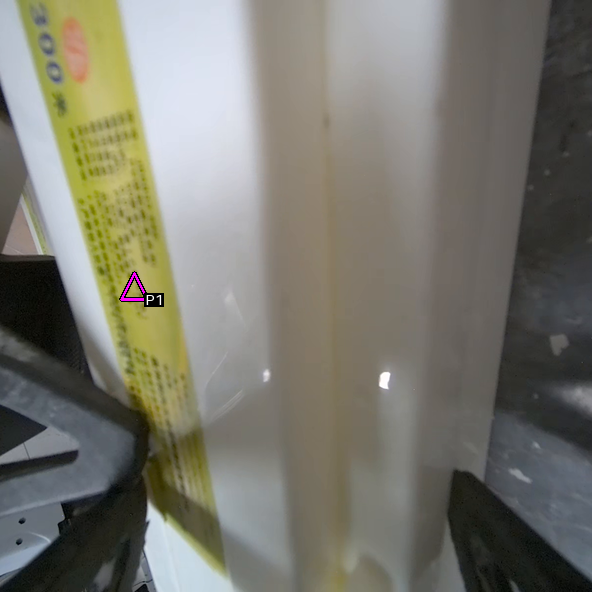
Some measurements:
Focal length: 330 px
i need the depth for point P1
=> 69 millimetres
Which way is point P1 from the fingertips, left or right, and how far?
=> Left by 37 millimetres
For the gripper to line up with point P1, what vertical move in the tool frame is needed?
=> Up by 59 millimetres
